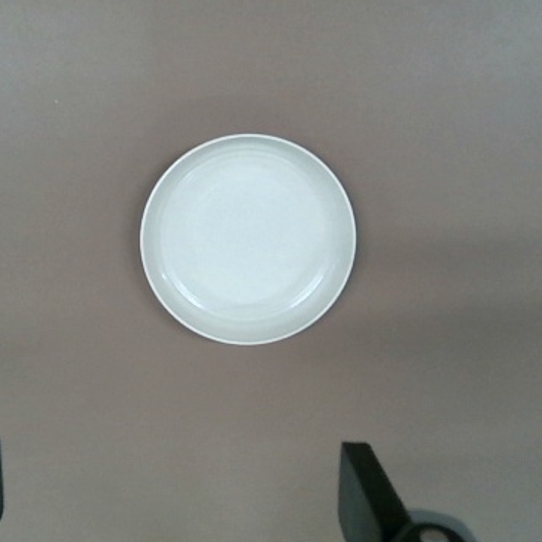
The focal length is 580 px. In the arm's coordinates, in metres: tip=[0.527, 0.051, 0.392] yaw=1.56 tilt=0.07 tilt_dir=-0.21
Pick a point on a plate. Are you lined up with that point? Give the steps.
Plate: at (247, 227)
Going straight down, the gripper lands at: (204, 232)
Offset right in the picture ≈ 0.042 m
Offset up in the picture ≈ 0.004 m
Picture right, in the arm's axes = (cos(yaw), sin(yaw)) = (cos(1.56), sin(1.56)) = (0.011, 1.000)
Picture up, in the arm's axes = (-sin(yaw), cos(yaw)) = (-1.000, 0.011)
Move = offset right × picture right + offset up × picture up = 0.042 × (0.011, 1.000) + 0.004 × (-1.000, 0.011) = (-0.004, 0.042) m
Target = tip + move = (0.527, 0.051) + (-0.004, 0.042) = (0.523, 0.093) m
Distance to move = √((-0.004)² + 0.042²) = 0.042 m
Lined up (within 0.02 m)? 0.042 ≥ 0.02, so no
